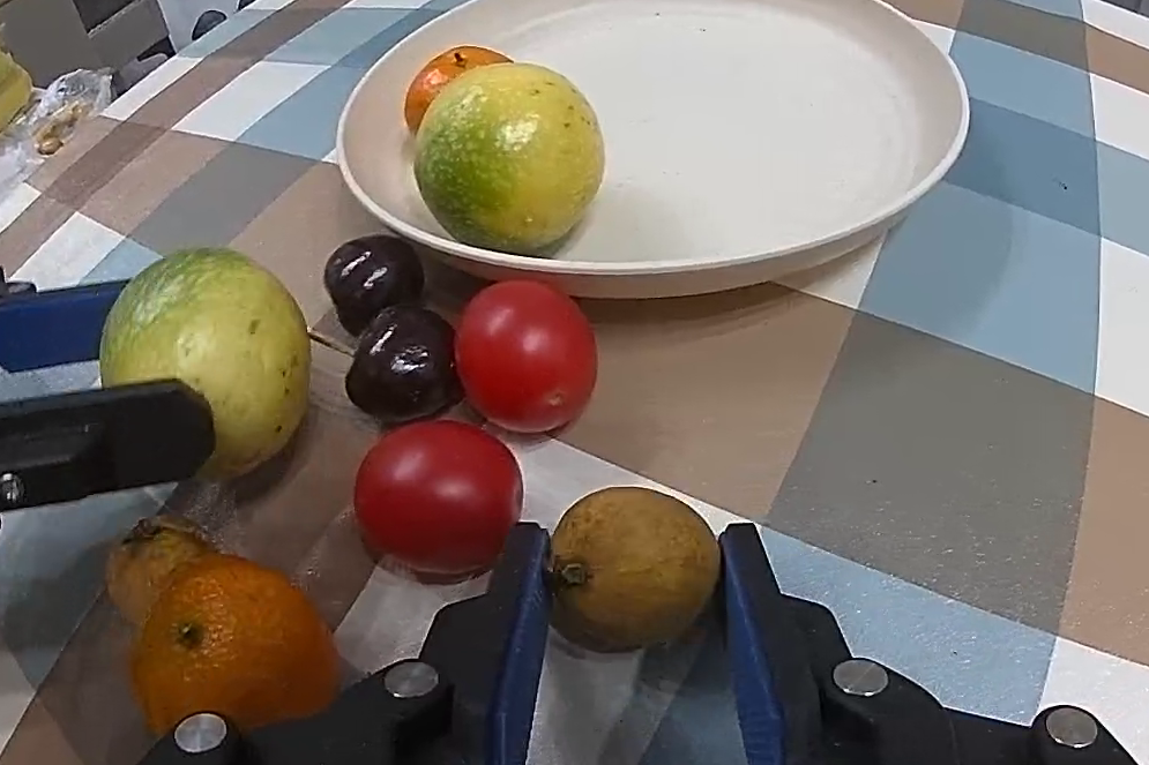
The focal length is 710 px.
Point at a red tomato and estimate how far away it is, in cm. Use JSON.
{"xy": [523, 338], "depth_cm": 13.9}
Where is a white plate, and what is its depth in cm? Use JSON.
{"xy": [773, 114], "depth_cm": 22.5}
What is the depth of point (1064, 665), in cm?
11.0
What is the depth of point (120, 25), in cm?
129.8
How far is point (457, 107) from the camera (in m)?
0.161
